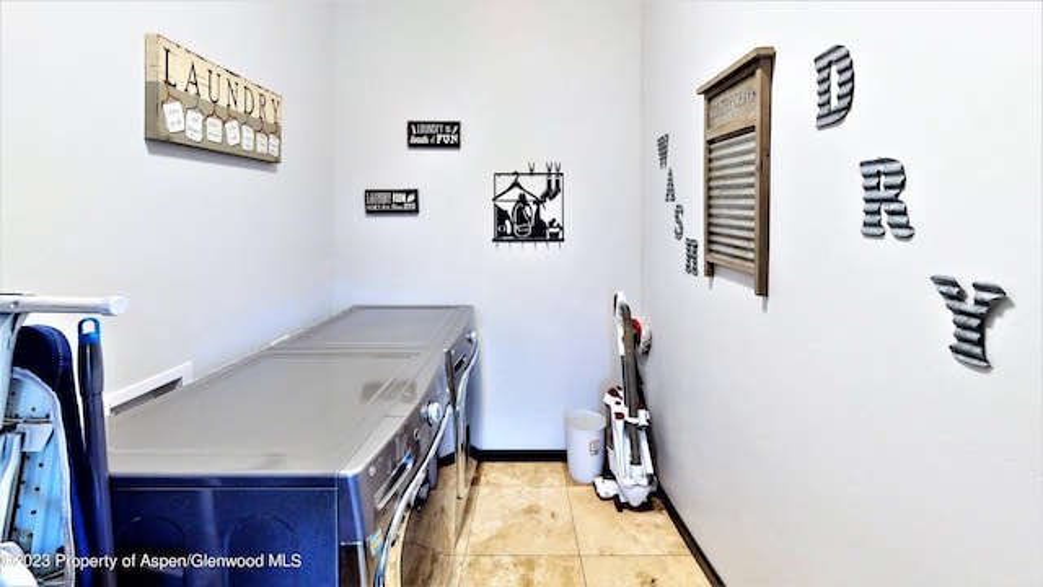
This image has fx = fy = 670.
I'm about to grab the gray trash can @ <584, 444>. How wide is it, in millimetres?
249 millimetres
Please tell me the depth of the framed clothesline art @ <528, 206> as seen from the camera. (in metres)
4.670 metres
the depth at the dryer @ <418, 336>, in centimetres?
342.2 centimetres
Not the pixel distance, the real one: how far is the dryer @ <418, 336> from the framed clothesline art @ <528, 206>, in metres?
1.604 metres
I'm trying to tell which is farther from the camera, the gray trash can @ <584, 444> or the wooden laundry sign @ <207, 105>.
the gray trash can
